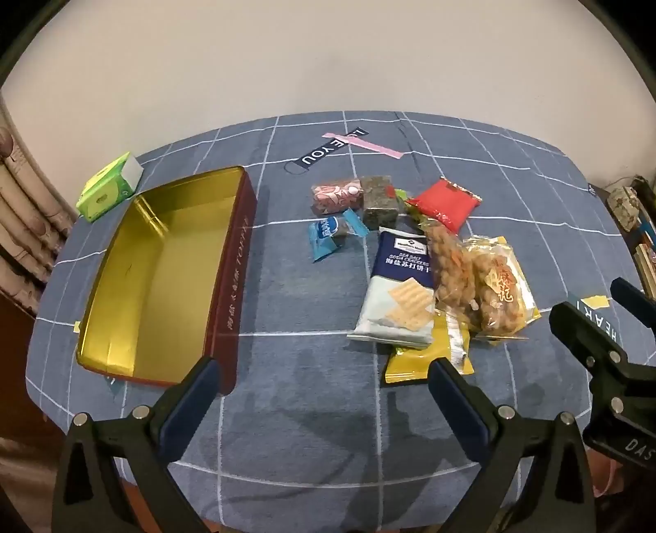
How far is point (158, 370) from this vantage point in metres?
0.194

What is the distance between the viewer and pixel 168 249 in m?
0.264

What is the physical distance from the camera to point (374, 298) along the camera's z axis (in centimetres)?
18.1

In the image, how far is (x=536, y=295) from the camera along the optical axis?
0.197 m

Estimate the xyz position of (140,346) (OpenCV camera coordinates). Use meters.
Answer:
(-0.191, 0.067, 0.206)

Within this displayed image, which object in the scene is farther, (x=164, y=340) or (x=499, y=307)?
(x=164, y=340)

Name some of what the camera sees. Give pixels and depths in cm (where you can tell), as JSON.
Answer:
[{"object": "green tissue pack", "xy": [110, 191]}, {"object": "blue wrapped sweet", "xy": [328, 236], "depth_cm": 22.4}, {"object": "dark red toffee tin", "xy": [164, 282], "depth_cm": 24.1}, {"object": "dark square block", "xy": [379, 201], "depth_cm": 23.6}, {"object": "pink wrapped roll", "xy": [336, 199], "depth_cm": 24.4}]

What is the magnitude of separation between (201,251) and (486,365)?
30.6 cm

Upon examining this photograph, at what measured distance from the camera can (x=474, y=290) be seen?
0.179 m

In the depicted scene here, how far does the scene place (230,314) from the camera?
19.4 centimetres

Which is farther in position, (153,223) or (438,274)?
(153,223)

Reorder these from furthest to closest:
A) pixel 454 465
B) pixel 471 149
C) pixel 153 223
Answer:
pixel 471 149
pixel 153 223
pixel 454 465

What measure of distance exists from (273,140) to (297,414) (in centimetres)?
39.0

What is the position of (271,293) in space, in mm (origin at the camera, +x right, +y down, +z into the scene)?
(-47, 10, 225)

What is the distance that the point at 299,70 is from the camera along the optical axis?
33.3cm

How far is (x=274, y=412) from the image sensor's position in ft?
0.567

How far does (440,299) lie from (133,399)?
29.6cm

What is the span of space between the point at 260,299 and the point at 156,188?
0.216m
